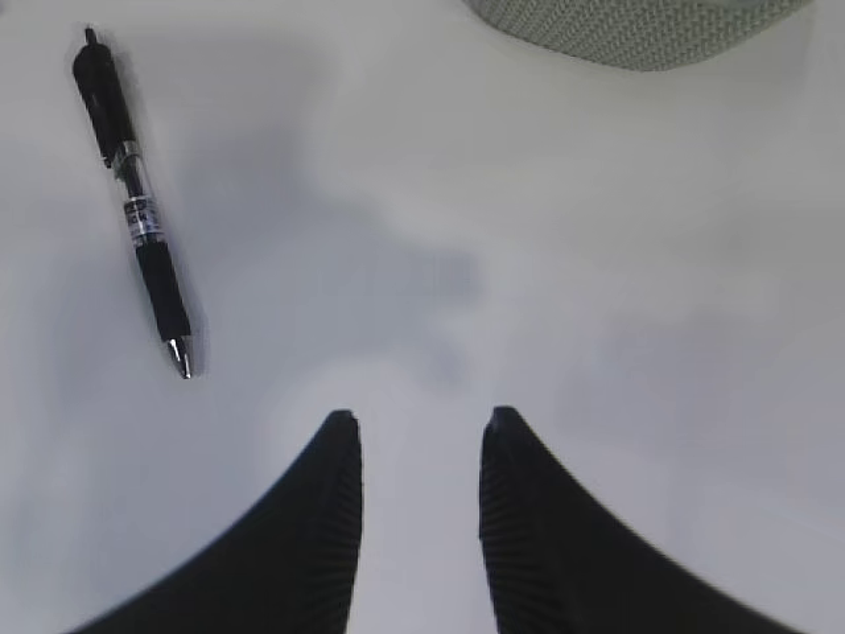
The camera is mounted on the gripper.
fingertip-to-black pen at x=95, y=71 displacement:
left by 12.4 cm, then up by 4.6 cm, then forward by 17.6 cm
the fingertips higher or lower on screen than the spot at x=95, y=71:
lower
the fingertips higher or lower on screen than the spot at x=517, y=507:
higher
